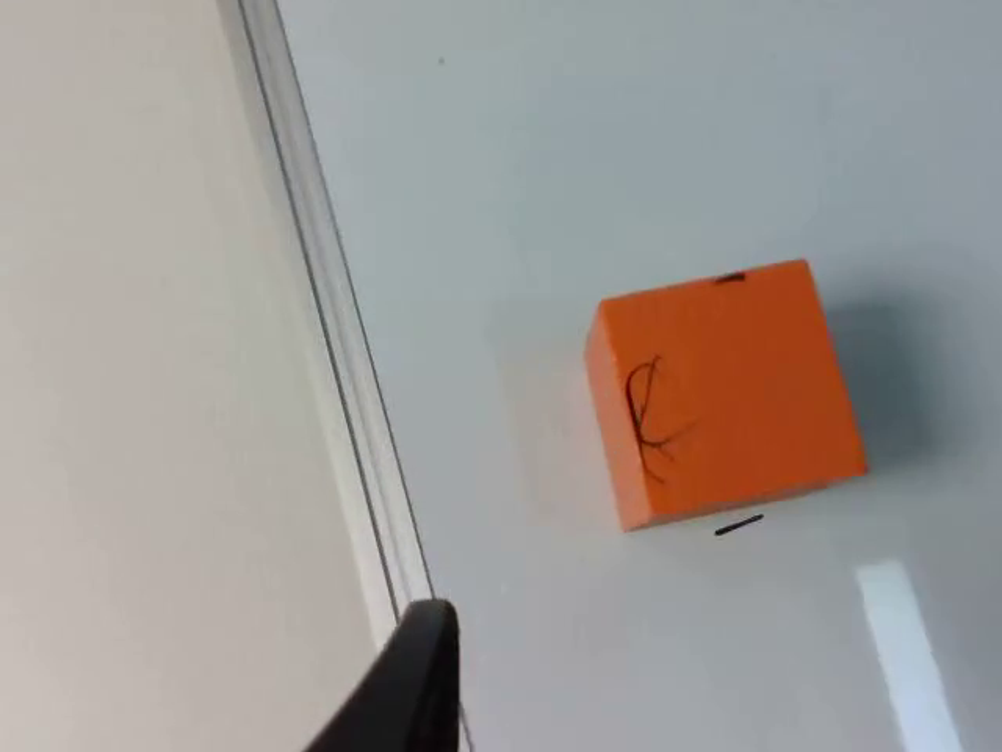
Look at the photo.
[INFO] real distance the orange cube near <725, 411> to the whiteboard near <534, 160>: 11.1cm.
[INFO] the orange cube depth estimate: 21.5cm.
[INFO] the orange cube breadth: 6.1cm.
